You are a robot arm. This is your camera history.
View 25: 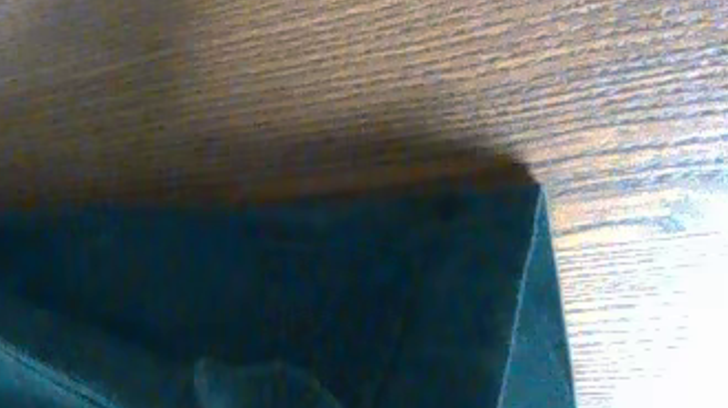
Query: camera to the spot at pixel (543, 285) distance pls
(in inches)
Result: 8
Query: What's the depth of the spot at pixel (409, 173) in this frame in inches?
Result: 8
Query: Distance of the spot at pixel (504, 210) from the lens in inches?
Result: 7
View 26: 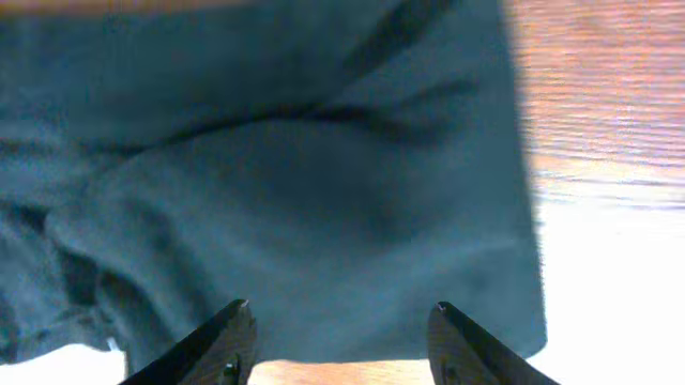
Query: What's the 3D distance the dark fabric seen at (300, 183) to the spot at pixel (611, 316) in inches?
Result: 6
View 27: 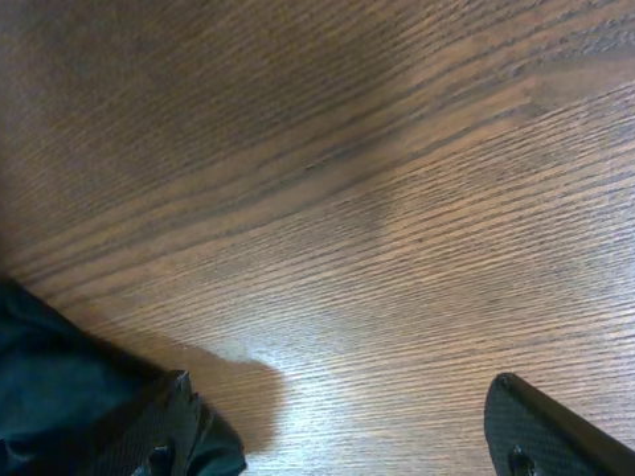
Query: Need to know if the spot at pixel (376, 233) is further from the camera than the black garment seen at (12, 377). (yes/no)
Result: no
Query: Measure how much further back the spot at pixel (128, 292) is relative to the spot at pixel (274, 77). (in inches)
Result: 3
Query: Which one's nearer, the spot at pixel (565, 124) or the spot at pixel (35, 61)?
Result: spot at pixel (565, 124)
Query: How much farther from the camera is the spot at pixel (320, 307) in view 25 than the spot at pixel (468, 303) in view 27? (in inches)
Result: 2
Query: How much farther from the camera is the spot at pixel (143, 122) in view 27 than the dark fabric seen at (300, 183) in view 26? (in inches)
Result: 1
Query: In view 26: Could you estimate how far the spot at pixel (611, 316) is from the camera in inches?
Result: 6
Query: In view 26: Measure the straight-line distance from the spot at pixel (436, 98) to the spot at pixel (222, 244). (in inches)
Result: 4
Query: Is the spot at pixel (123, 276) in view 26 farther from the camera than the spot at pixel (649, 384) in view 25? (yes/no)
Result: no
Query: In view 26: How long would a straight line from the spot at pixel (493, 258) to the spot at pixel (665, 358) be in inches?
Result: 3
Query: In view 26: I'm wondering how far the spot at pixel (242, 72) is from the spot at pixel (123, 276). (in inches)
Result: 4
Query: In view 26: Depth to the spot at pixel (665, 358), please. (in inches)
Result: 6
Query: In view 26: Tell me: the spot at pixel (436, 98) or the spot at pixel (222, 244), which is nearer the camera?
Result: spot at pixel (436, 98)
